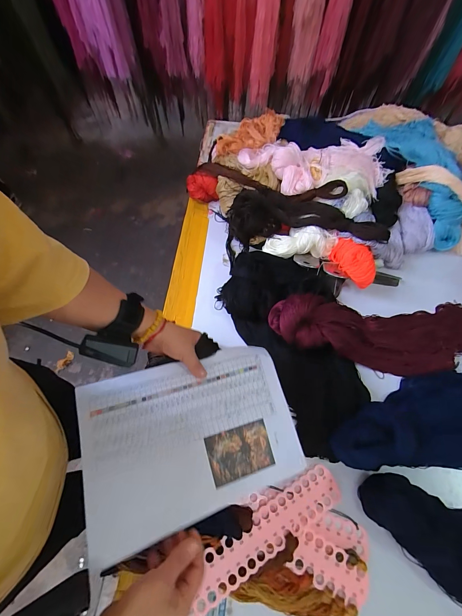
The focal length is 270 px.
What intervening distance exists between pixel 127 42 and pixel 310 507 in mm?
1782

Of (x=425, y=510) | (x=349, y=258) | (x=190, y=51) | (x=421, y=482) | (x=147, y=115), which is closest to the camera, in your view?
(x=425, y=510)

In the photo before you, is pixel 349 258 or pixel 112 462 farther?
pixel 349 258

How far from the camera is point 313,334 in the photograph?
495 mm

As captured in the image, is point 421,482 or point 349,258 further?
point 349,258

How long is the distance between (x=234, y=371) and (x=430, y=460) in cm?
36.0

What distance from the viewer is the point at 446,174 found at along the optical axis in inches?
21.52

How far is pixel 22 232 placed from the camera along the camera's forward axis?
25.5 centimetres

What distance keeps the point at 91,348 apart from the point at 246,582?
1.287ft

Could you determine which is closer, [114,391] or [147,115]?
[114,391]

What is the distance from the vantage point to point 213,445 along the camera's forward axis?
403mm

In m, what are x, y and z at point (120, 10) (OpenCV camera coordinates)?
(-0.449, -1.210, 1.111)

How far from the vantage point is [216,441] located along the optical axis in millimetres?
405

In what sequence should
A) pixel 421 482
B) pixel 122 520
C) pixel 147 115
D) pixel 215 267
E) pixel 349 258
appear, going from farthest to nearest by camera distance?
pixel 147 115 > pixel 215 267 > pixel 349 258 > pixel 421 482 > pixel 122 520

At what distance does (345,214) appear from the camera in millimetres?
569

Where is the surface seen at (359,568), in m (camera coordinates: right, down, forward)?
(0.185, 0.375, 0.394)

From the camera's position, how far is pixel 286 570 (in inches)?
15.56

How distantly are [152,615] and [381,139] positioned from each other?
86.1cm

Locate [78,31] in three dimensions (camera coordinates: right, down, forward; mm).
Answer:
(-670, -1210, 1197)

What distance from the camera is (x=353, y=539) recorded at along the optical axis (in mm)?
414

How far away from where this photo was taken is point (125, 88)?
141.5 centimetres

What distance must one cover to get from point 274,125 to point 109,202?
1.205 metres

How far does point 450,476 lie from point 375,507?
0.157 m
